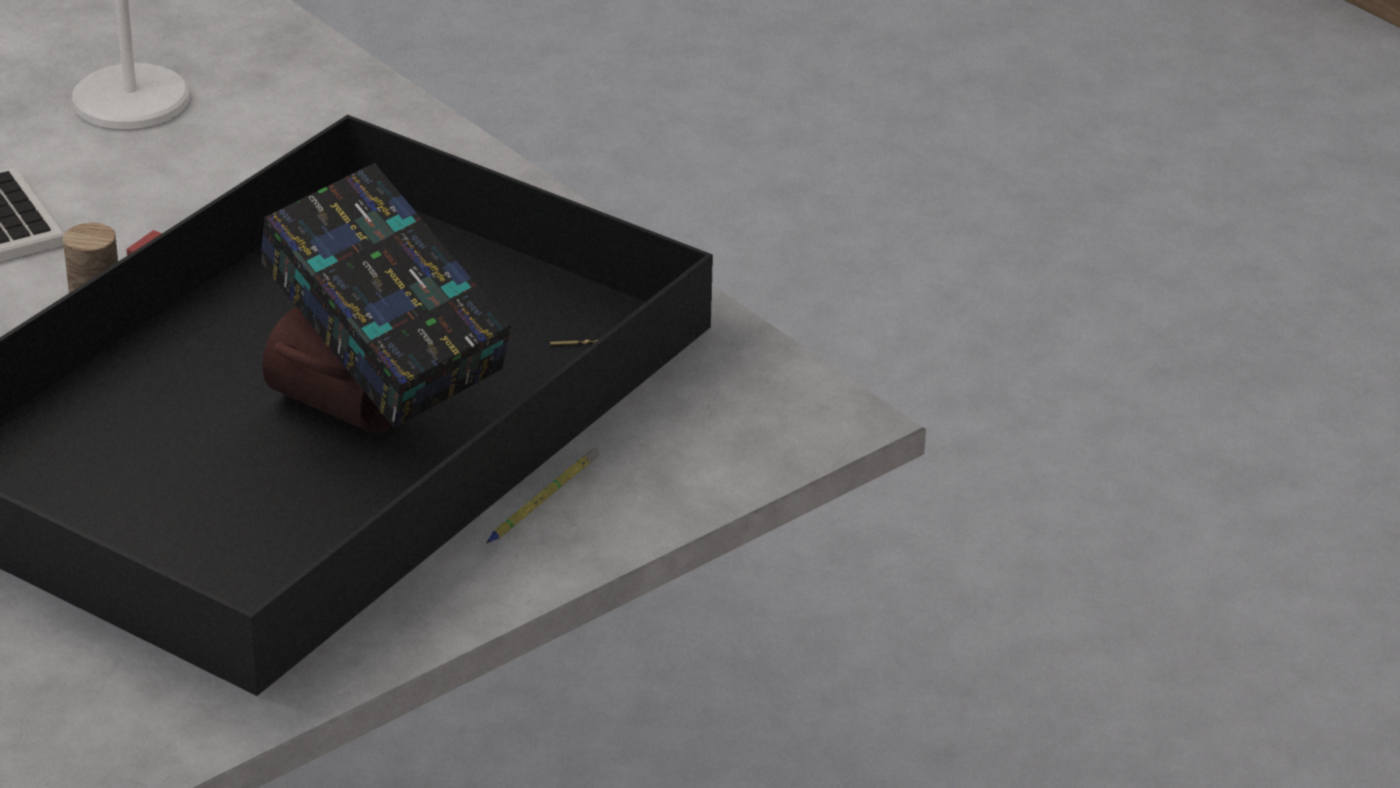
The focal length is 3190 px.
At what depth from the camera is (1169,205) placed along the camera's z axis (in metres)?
4.17

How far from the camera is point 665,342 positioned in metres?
2.70

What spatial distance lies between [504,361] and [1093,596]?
102.7 centimetres

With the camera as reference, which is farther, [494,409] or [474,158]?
[474,158]

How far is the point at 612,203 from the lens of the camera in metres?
4.15

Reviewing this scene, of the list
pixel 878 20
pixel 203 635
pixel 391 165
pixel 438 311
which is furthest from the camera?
pixel 878 20

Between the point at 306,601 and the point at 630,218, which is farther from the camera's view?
the point at 630,218

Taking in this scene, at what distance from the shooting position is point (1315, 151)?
4294 mm

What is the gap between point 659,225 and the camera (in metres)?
4.11

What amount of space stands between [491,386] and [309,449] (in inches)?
6.74

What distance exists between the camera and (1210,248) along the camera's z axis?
408.9 centimetres

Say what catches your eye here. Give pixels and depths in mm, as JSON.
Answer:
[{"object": "pen", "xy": [543, 495], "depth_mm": 2545}]

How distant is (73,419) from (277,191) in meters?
0.33

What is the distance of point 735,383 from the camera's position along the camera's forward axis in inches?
105.91

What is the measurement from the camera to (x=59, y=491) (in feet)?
8.34

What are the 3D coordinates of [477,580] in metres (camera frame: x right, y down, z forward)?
(-0.172, 0.144, 2.465)

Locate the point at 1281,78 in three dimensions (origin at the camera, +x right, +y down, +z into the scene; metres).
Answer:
(0.813, -0.441, 4.455)

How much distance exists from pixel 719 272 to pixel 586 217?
124.8 centimetres
